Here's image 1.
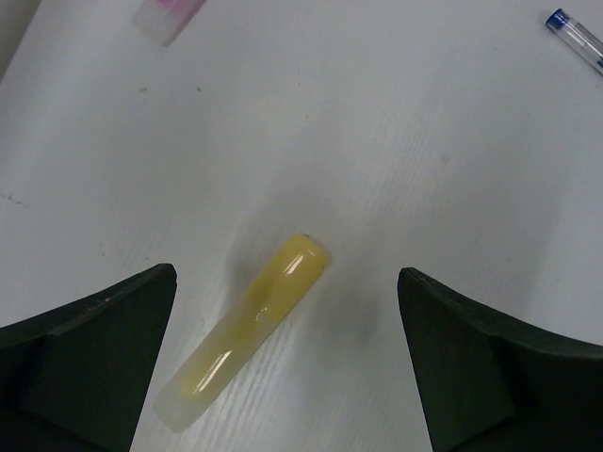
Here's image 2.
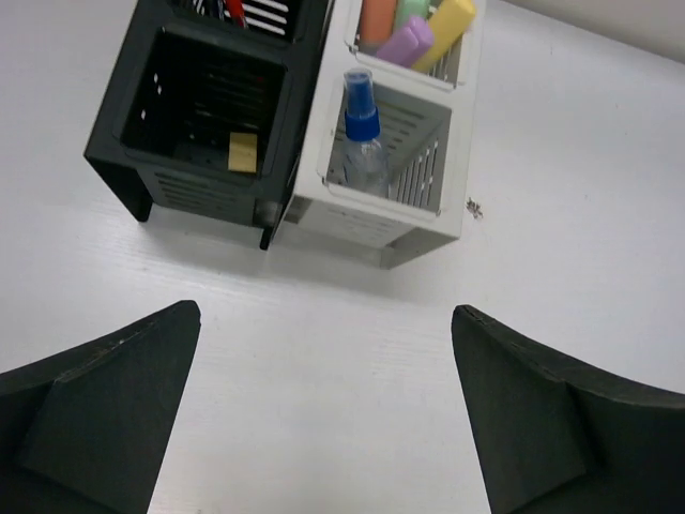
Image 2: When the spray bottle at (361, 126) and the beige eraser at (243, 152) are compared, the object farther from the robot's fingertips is the beige eraser.
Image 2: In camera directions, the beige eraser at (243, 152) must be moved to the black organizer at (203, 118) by 2.8cm to the left, 2.4cm up and 1.1cm back.
